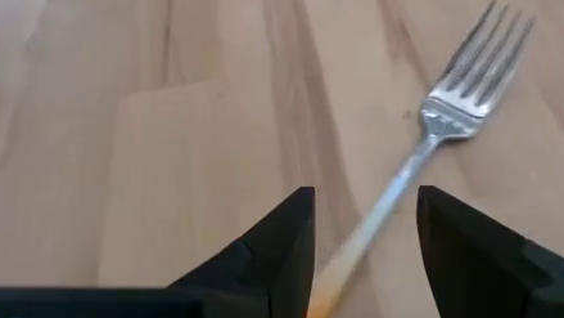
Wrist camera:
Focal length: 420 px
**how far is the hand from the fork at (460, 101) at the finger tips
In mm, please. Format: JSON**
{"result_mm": 91}

